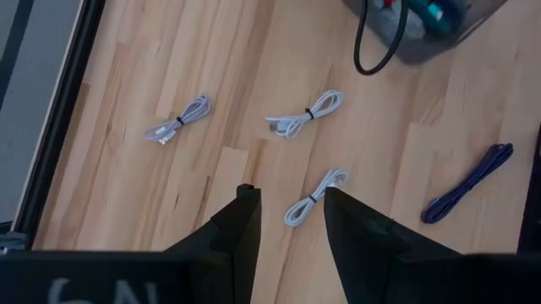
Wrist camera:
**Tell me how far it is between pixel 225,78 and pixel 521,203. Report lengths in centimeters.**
approx 50.4 centimeters

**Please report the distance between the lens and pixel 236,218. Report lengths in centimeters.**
The depth is 7.6 centimeters.

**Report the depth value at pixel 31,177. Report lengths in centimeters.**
I'd estimate 42.2 centimeters.

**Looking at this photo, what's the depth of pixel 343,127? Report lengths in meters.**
I'd say 0.432 meters.

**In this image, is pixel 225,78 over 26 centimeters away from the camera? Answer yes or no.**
Yes.

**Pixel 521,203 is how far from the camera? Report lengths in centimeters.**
Pixel 521,203 sits about 42.0 centimeters away.

